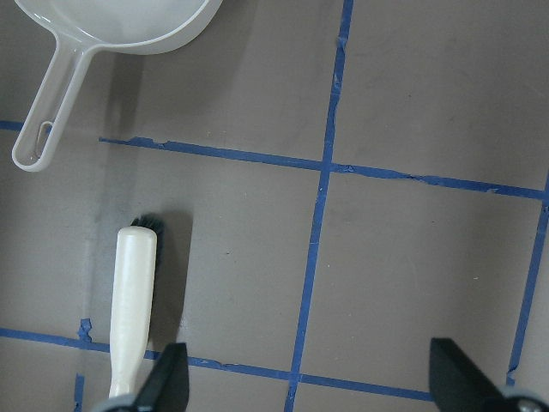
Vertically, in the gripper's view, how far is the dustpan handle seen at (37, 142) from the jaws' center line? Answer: In the end effector frame, the vertical misalignment between the approach axis and the dustpan handle is 93 millimeters up.
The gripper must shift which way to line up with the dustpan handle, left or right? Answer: With the gripper as reference, the dustpan handle sits to the left.
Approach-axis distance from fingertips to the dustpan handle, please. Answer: The dustpan handle lies ahead of the gripper tips, along the gripper axis, by 213 millimeters.
